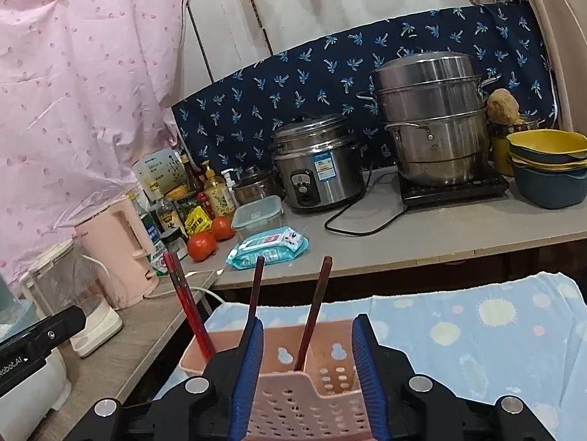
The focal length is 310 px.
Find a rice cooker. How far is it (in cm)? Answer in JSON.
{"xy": [317, 156], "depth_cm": 83.0}
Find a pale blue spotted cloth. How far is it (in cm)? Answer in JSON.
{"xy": [527, 338], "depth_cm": 34.5}
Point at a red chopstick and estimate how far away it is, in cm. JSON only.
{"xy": [317, 300], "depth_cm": 28.1}
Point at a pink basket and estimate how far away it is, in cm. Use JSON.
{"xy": [311, 408], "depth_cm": 27.3}
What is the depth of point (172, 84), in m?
1.10
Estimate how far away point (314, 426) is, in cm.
28.9
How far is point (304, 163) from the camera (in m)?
0.84
